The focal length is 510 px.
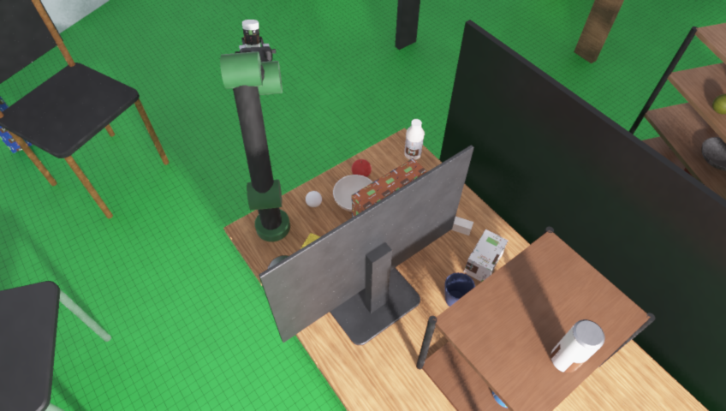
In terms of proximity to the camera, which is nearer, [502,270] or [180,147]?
[502,270]

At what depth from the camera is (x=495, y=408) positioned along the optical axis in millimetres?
1190

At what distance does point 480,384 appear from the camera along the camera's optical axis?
1.22m

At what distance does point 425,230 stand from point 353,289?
0.740ft

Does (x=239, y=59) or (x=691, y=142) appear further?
(x=691, y=142)

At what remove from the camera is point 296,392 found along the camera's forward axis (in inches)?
75.96

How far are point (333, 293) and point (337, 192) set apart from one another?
17.92 inches

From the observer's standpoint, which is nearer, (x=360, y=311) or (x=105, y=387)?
(x=360, y=311)

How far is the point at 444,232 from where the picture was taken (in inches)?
52.77

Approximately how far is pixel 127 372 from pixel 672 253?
1905 mm

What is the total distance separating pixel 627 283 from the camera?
153.3 cm

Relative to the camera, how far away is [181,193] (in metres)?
2.47

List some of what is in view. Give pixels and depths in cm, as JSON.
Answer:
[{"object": "block", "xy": [462, 225], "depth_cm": 146.3}, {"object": "bottle", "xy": [251, 33], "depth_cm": 141.2}, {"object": "box", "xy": [485, 256], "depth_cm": 135.3}]

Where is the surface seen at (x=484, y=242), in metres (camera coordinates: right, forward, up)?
(0.327, 1.378, -0.100)

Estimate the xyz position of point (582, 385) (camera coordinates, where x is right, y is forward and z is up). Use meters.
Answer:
(0.531, 1.235, -0.436)

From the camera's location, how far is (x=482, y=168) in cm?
186.0

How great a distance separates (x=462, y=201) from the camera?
155.4 cm

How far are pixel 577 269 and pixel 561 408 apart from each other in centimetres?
36.0
